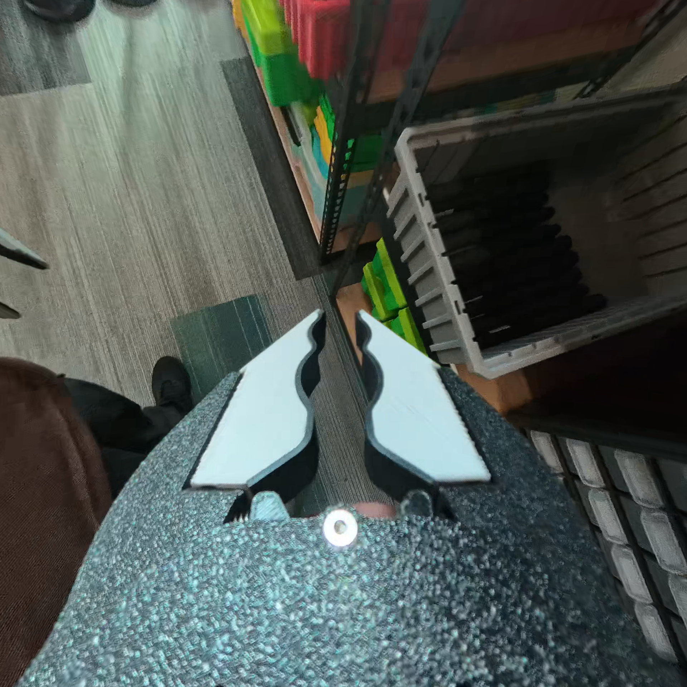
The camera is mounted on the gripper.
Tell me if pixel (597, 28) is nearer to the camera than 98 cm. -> yes
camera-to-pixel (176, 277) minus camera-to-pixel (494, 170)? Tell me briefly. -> By about 61.5 cm.
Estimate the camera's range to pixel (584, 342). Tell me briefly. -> Maybe 31.2 cm.
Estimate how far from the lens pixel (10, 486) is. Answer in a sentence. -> That's 20.9 cm.
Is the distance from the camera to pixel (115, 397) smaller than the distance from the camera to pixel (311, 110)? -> yes
